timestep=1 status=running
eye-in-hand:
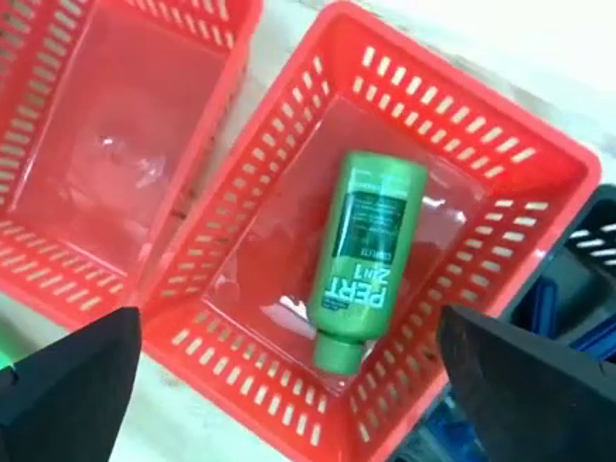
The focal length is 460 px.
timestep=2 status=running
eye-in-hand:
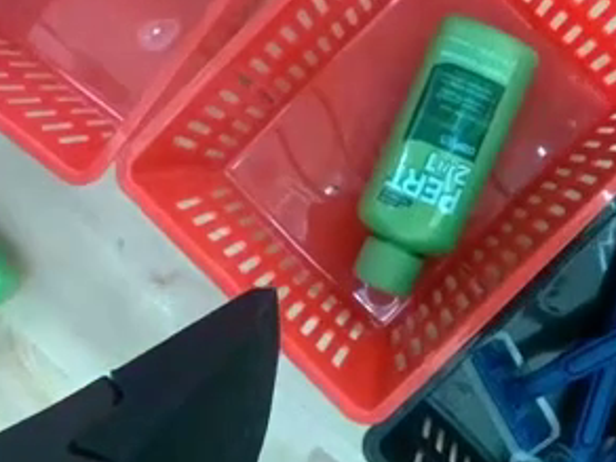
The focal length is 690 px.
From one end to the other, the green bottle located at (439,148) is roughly 0.100 m.
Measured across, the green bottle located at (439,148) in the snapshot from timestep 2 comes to 0.036 m.
